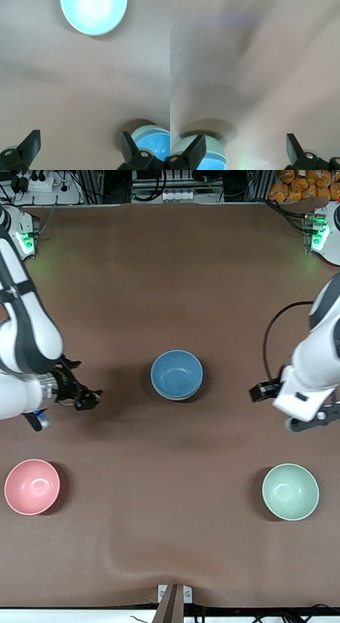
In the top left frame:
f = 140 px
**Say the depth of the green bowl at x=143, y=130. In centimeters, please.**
36.3 centimeters

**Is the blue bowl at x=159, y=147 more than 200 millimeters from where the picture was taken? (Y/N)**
Y

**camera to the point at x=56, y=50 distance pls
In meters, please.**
0.361 meters

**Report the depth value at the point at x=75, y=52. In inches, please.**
14.2 inches

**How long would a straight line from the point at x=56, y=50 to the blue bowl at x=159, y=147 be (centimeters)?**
41.1 centimeters

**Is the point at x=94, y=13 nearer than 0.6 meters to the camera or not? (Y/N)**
Y

